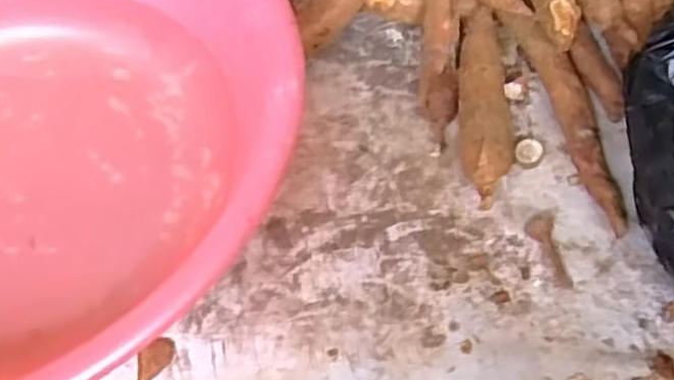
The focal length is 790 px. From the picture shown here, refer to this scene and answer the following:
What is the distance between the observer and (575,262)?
52.6cm

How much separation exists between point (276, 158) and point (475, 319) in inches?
6.68

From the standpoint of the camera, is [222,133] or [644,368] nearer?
[644,368]

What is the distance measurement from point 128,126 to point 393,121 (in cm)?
19.2

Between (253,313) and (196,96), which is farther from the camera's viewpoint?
(196,96)

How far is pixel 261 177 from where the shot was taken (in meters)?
0.447

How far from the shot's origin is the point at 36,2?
0.652 m

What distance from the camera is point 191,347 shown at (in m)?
0.520

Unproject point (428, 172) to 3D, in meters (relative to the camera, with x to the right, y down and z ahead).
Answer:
(0.067, -0.013, 0.575)

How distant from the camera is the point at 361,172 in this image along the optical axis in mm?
580

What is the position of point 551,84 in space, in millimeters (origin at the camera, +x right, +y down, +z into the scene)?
(162, -79, 578)

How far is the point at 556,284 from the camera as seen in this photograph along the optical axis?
0.519 metres

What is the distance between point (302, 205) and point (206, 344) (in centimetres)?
11.5

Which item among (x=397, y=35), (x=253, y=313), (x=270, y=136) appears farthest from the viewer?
(x=397, y=35)

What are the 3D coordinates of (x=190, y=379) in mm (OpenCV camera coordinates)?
(-87, 115, 509)

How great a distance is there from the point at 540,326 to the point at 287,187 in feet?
0.662

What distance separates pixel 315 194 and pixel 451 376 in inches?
6.46

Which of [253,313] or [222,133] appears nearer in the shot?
[253,313]

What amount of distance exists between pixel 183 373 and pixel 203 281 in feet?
0.380

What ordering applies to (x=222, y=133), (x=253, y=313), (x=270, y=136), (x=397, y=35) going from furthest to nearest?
(x=397, y=35)
(x=222, y=133)
(x=253, y=313)
(x=270, y=136)

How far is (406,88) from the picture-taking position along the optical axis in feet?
2.023

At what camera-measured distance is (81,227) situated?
0.557 metres

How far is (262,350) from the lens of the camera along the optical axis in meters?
0.514
